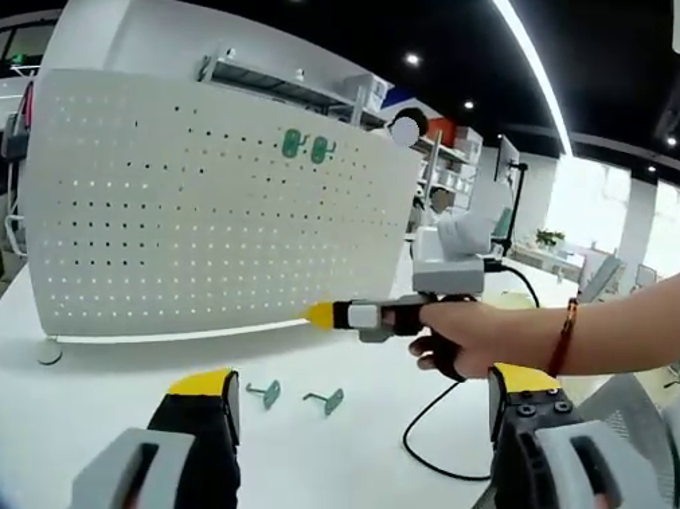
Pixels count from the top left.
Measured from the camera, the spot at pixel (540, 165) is 170.8 inches away.
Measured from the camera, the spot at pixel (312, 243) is 19.2 inches away.
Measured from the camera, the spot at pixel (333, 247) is 20.5 inches away.
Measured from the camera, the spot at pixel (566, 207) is 157.5 inches away.
